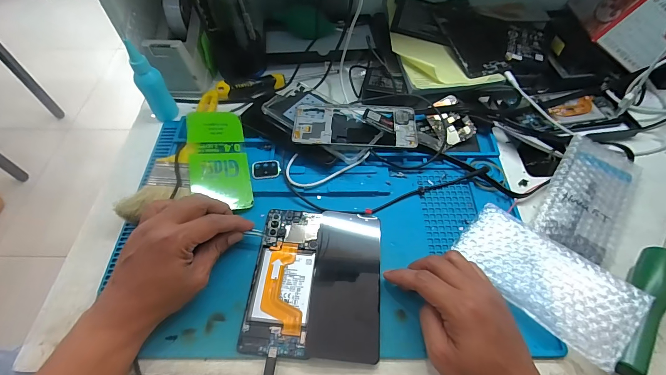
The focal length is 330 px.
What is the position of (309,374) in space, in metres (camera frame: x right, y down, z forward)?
(-0.022, 0.179, 0.316)

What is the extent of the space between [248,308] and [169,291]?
0.079 metres

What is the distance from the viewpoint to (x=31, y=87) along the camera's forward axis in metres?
1.332

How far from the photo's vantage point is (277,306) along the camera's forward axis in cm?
33.8

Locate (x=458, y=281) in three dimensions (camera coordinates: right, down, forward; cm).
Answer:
(11.4, 8.5, 29.9)

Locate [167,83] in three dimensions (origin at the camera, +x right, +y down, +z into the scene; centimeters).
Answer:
(-24.4, -15.4, 49.0)

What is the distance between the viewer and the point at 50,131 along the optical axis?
153.1 cm

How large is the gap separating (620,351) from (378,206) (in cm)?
26.2

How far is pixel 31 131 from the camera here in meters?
1.567

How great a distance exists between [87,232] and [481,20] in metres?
0.640

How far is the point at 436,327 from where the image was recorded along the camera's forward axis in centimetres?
29.4

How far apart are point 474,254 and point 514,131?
19.7cm

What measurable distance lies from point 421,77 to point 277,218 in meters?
0.289

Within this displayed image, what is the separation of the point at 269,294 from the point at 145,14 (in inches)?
17.27

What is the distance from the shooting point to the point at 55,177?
1.326 m

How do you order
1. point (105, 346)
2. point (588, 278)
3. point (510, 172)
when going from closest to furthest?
1. point (105, 346)
2. point (588, 278)
3. point (510, 172)

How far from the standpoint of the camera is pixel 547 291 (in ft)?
1.089

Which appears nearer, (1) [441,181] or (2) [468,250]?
(2) [468,250]

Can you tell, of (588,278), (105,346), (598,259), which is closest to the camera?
(105,346)

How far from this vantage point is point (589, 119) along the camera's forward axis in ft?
1.556

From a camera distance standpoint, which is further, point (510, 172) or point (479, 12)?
point (479, 12)

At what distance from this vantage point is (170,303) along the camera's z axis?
0.307m
